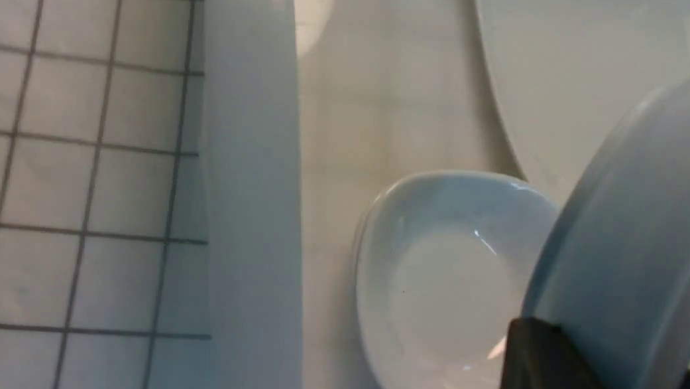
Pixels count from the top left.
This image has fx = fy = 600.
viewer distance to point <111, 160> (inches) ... 12.5
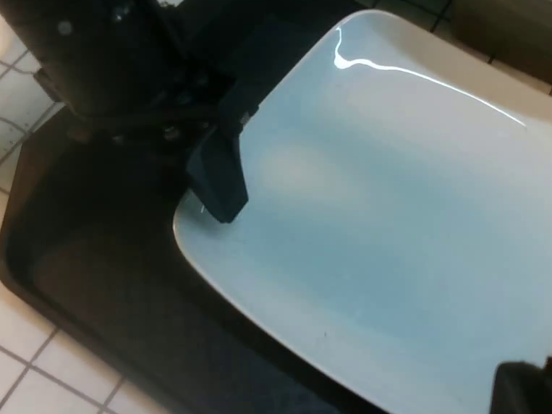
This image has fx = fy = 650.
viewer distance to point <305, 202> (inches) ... 16.5
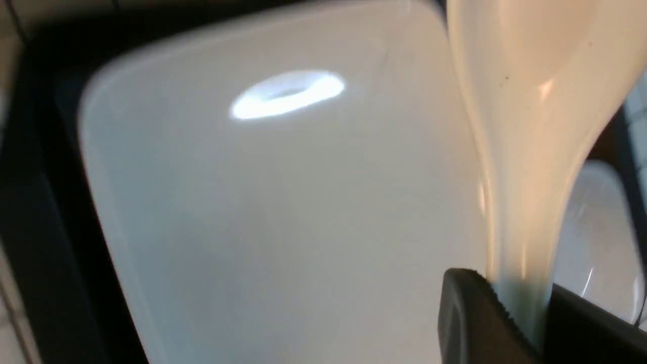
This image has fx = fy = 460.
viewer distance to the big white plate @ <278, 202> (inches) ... 9.7
